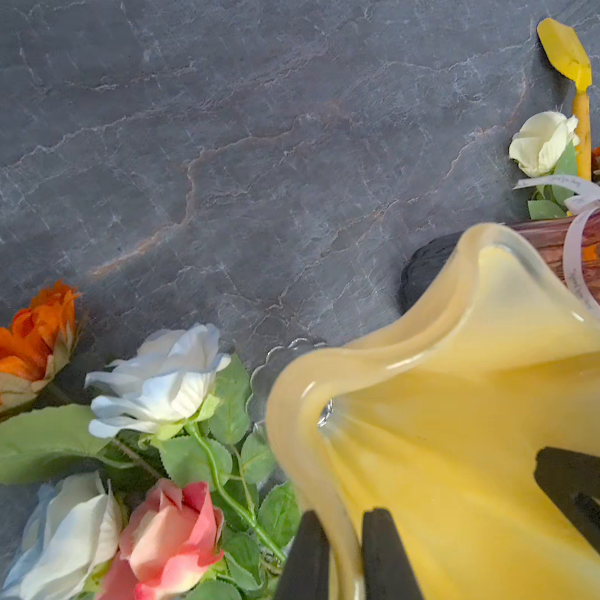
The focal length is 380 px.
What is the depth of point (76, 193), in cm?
26.6
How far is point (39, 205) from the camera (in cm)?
25.7
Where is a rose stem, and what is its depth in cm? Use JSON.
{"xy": [191, 426], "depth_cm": 25.1}
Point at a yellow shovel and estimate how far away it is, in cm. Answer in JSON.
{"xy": [566, 54], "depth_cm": 43.8}
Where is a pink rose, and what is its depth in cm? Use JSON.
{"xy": [169, 553], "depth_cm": 22.0}
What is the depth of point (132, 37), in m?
0.287
